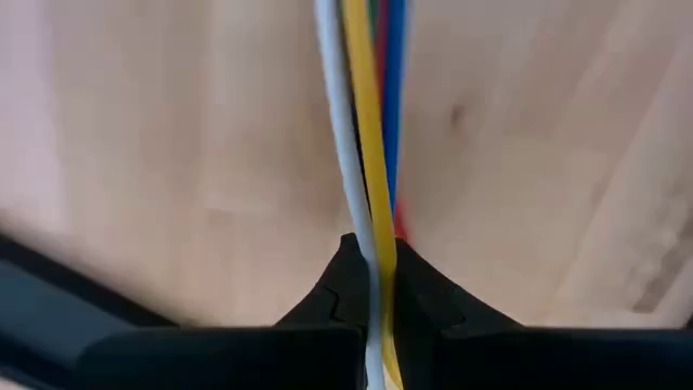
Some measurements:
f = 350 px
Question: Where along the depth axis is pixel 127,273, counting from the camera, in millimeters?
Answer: roughly 122 millimeters

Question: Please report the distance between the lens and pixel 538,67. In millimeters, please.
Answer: roughly 100 millimeters

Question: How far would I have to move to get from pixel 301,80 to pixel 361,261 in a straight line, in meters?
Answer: roughly 0.053 meters

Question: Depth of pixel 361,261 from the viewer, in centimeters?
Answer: roughly 8.8 centimeters

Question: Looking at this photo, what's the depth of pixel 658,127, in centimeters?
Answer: roughly 10.8 centimeters

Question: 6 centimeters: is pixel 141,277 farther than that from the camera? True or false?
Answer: true

